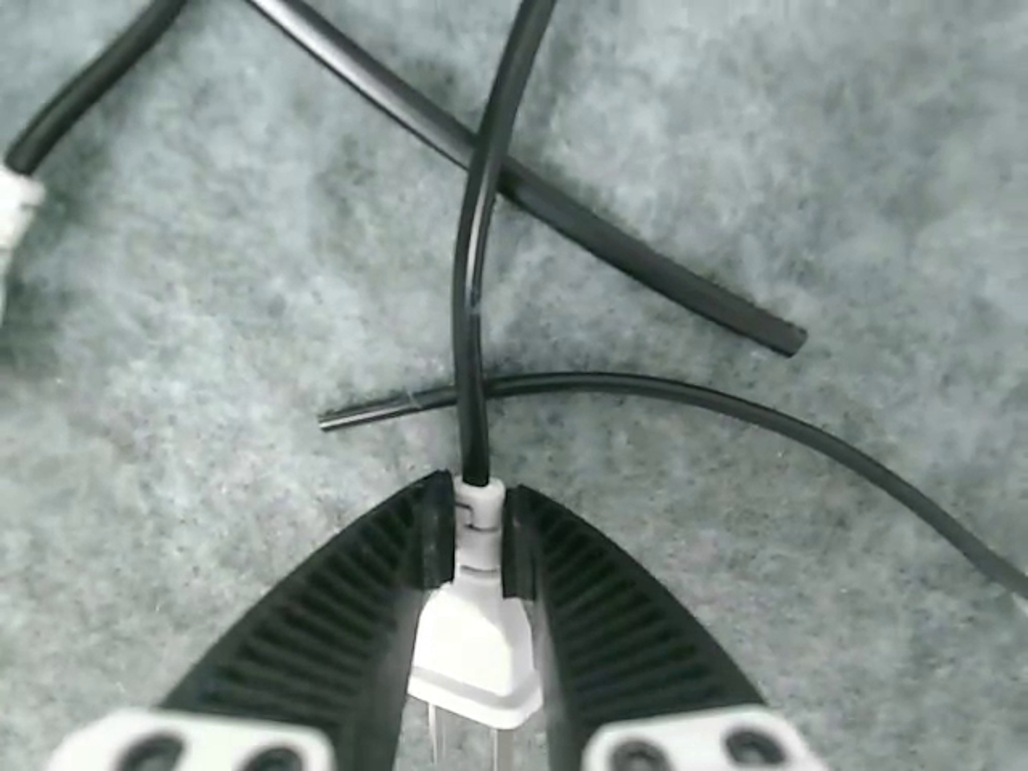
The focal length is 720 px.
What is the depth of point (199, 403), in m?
0.12
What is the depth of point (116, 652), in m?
0.13
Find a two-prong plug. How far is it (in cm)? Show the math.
Position in the image: (477, 644)
Opposite edges: (475, 487), (475, 722)
Size in the image = 722 − 487 = 235 px
Actual size ≈ 4.3 cm
Distance = focal length × actual size / size in the image = 720 × 4.3 / 235 = 13.2 cm
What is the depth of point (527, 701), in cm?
12.8
